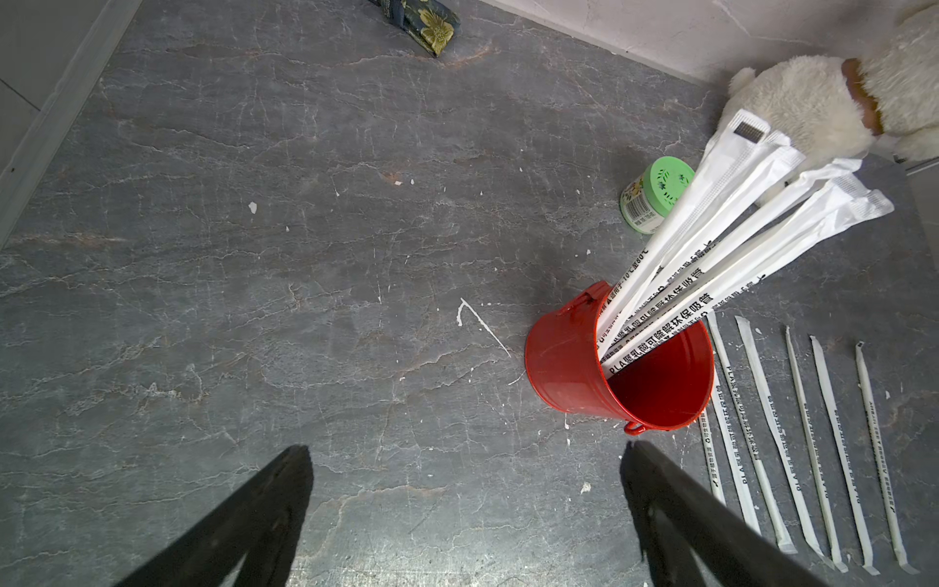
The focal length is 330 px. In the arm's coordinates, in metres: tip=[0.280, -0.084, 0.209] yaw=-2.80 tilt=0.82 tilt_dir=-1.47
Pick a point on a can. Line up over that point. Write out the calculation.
Can: at (573, 355)
Going straight down, the gripper lands at: (411, 422)
Gap right in the picture ≈ 0.104 m
Gap up in the picture ≈ 0.046 m
Picture right, in the arm's axes = (cos(yaw), sin(yaw)) = (cos(-2.80), sin(-2.80)) = (-0.942, -0.335)
Picture up, in the arm's axes = (-sin(yaw), cos(yaw)) = (0.335, -0.942)
Move = gap right * picture right + gap up * picture up = 0.104 * (-0.942, -0.335) + 0.046 * (0.335, -0.942) = (-0.083, -0.078) m
New position = tip + move = (0.280, -0.084) + (-0.083, -0.078) = (0.197, -0.162) m
Length of the move = sqrt((-0.083)^2 + (-0.078)^2) = 0.114 m
Lined up before the move (within 0.02 m)? 0.114 >= 0.02, so no
